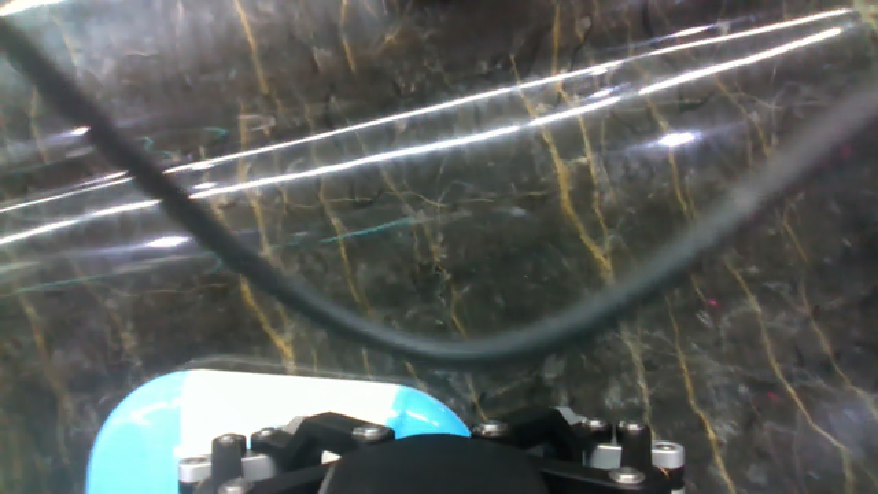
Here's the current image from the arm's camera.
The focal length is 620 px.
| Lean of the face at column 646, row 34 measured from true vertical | 90° |
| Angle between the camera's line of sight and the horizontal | 85° |
